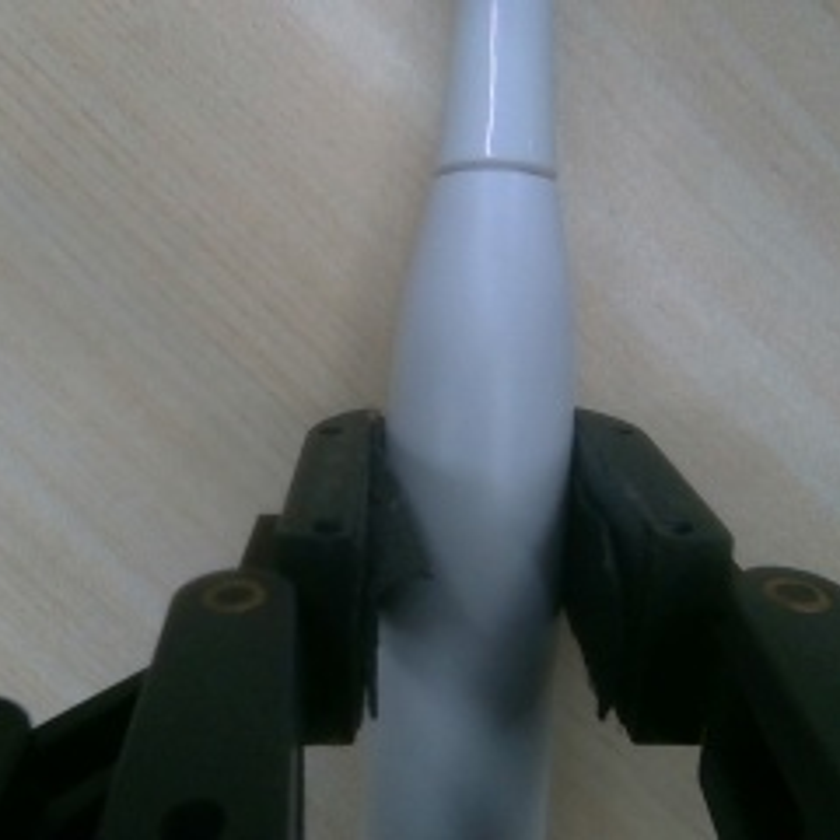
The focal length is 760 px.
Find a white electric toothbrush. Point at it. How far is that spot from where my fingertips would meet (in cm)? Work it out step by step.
Where the fingertips would meet: at (457, 478), depth ≈ 11.2 cm
White electric toothbrush: at (488, 351), depth ≈ 8.4 cm
Forward = object depth - fingertip depth = 8.4 - 11.2 = -2.8 cm
Right of the fingertips ≈ 0.1 cm
Down from the fingertips ≈ -1.6 cm
Total distance = √(forward² + right² + down²) = √((-2.8)² + 0.1² + (-1.6)²) = 3.2 cm
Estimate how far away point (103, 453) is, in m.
0.118
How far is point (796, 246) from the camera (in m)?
0.110
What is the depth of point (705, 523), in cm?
7.4
